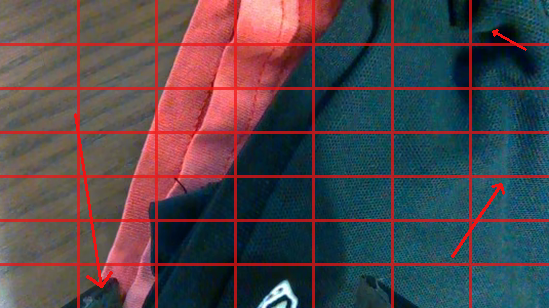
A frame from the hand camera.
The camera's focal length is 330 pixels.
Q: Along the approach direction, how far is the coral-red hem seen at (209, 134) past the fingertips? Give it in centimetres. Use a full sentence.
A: In the pointing direction, the distance still to close between the jaws and the coral-red hem seen at (209, 134) is 2.2 cm.
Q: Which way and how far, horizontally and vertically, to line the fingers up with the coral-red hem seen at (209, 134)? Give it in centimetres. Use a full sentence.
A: Depth aside, aligning with the coral-red hem seen at (209, 134) needs a move of 0.8 cm left and 4.3 cm up.
